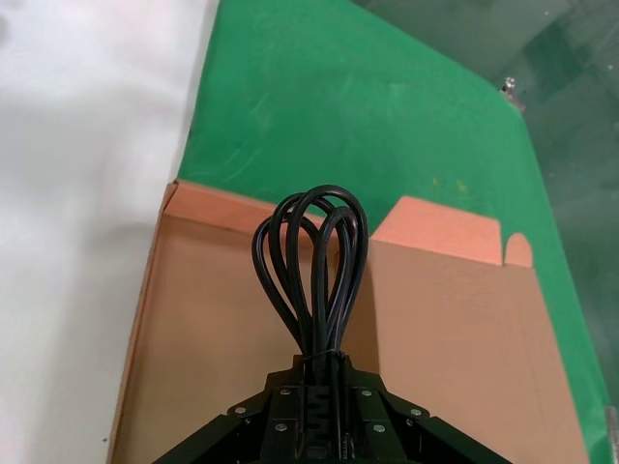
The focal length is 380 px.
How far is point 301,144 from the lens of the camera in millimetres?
437

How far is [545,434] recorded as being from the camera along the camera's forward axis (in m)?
0.326

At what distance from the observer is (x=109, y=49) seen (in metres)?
0.382

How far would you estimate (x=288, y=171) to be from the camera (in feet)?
1.347

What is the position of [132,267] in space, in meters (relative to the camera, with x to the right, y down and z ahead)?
(-0.146, 0.027, 0.306)

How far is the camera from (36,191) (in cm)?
29.5

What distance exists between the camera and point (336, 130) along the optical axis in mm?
476

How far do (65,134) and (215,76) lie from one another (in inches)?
6.50

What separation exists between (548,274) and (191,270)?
53.6cm

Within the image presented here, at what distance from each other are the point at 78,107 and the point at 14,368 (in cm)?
22.5

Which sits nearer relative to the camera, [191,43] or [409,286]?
[409,286]

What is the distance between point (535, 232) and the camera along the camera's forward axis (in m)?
0.610

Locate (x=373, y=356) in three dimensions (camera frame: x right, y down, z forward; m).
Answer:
(0.051, 0.101, 0.312)

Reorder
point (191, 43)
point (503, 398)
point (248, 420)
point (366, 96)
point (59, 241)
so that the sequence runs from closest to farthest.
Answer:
1. point (248, 420)
2. point (59, 241)
3. point (503, 398)
4. point (191, 43)
5. point (366, 96)

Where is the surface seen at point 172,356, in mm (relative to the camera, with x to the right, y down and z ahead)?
(-105, 92, 285)

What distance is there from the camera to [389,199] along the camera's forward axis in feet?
1.539

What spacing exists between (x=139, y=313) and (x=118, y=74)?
248 millimetres

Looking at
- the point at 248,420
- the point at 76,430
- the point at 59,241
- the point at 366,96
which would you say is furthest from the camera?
the point at 366,96

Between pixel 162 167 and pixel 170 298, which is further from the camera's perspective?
pixel 162 167

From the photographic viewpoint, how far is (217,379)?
294 mm

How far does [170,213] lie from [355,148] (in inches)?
9.94

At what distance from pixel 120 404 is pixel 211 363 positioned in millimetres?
68

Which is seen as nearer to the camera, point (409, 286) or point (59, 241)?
point (59, 241)
